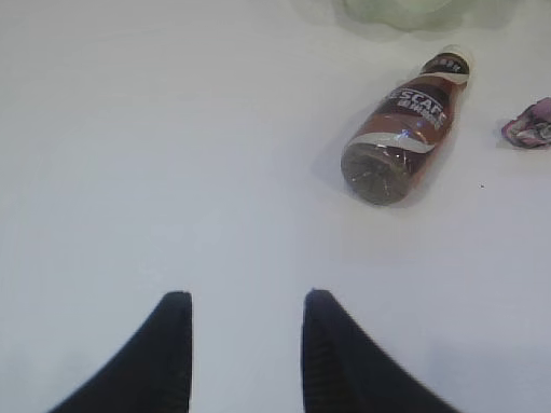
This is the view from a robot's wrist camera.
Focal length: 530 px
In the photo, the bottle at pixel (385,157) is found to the right of the gripper.
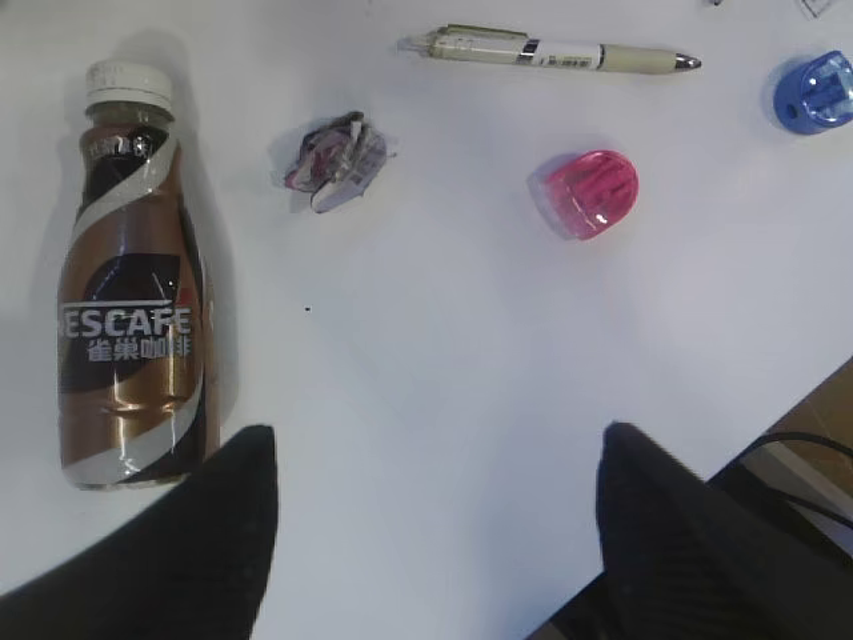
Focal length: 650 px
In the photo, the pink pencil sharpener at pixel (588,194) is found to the right of the gripper.
